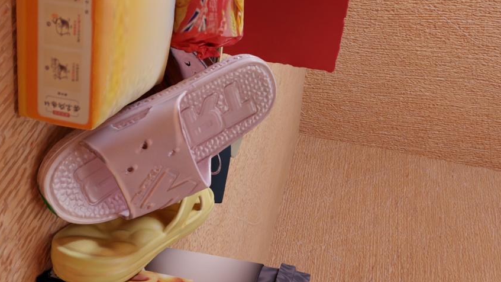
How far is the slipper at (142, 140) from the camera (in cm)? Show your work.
Opposite edges: (46, 205), (276, 94)
Actual size across the line of sight: about 22.2 cm
Size in pixels = sqrt((276 - 46)^2 + (205 - 94)^2) = 255 px
Focal length: about 540 px
Distance = focal length * actual size / size in pixels = 540 * 22.2 / 255 = 47.0 cm
